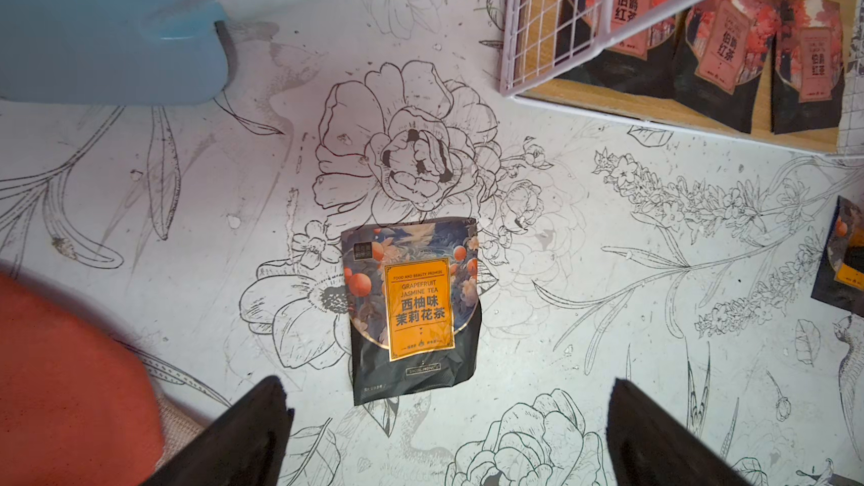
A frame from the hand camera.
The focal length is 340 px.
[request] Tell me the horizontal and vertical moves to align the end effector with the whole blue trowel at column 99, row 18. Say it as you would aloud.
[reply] left by six inches and up by four inches
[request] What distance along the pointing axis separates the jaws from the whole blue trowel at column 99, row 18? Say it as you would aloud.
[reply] four inches
